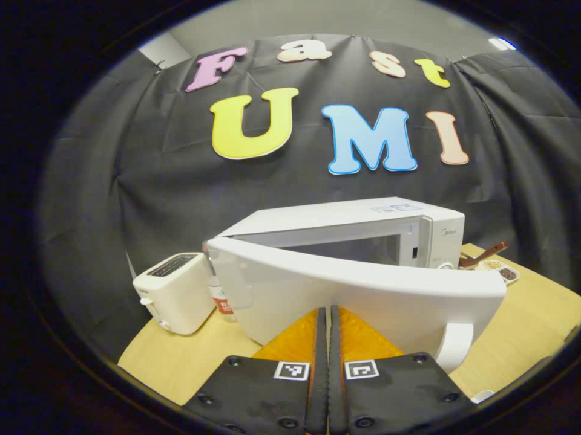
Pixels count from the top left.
Check whether the distance from the camera to the white toaster seen at x=175, y=293 is below 16 cm. no
How far off is point x=439, y=252 from whoever took this picture in cm? about 25.7 cm
What's the spatial distance between the white microwave seen at x=363, y=226 and the white toaster seen at x=175, y=293 in cm? about 43.2 cm
Identify the one closer to the camera: the brown spoon seen at x=489, y=252 or point x=340, y=346. point x=340, y=346
Can you tell me which is farther away, the white microwave seen at x=363, y=226 or point x=399, y=318? the white microwave seen at x=363, y=226
What's farther from the viewpoint: point x=331, y=217 or point x=401, y=319? point x=331, y=217
